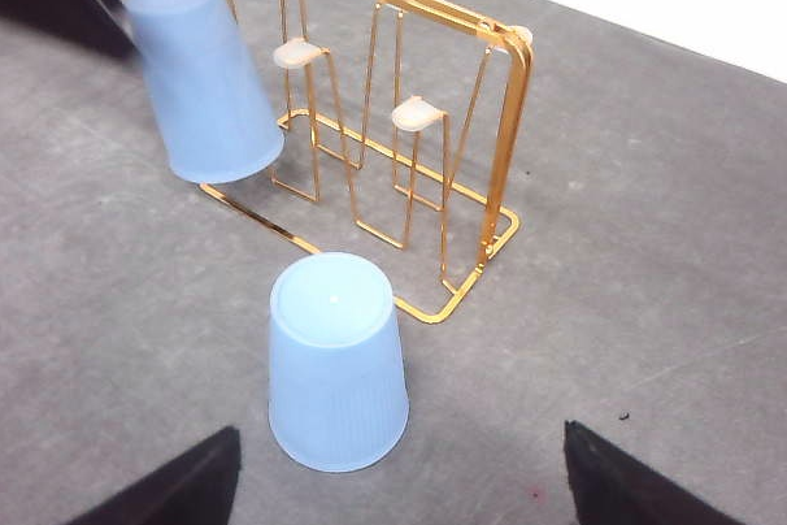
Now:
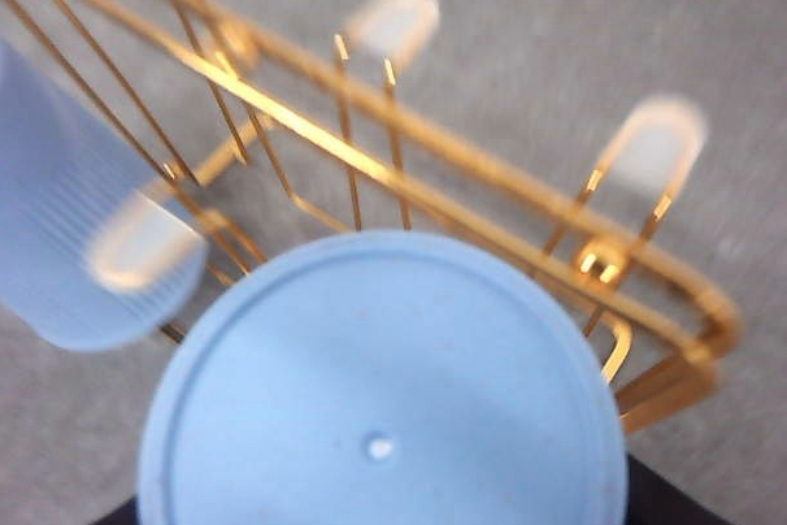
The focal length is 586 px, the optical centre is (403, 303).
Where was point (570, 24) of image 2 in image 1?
[484, 84]
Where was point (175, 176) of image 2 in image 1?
hidden
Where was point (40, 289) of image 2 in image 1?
[201, 123]
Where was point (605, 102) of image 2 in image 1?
hidden
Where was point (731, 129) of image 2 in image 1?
[575, 135]
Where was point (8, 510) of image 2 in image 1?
[125, 290]
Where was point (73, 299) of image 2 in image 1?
[213, 136]
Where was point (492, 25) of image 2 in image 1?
[438, 82]
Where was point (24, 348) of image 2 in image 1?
[139, 213]
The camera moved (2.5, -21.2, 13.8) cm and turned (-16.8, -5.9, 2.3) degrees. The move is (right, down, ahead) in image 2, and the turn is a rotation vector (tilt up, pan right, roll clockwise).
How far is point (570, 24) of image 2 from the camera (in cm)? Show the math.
Match in image 1: (484, 84)
Lens distortion: small
With the camera's turn undone = (484, 84) rotated by (16.8, 5.9, -2.3) degrees = (553, -157)
Disparity in y = -157 - 24 = -181 px
Pixels from centre = -157 - 303 = -460 px
Depth = (focal length * move down - pixels from centre * move ahead) / disparity = (586 * (-21.2) - (-460) * 13.8) / (-181) = (-12423.2 - (-6348)) / (-181) = -6075.2 / (-181) = 33.6 cm
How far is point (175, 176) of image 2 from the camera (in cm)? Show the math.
Match in image 1: hidden, so can't triangulate
Estimated depth: about 31.3 cm
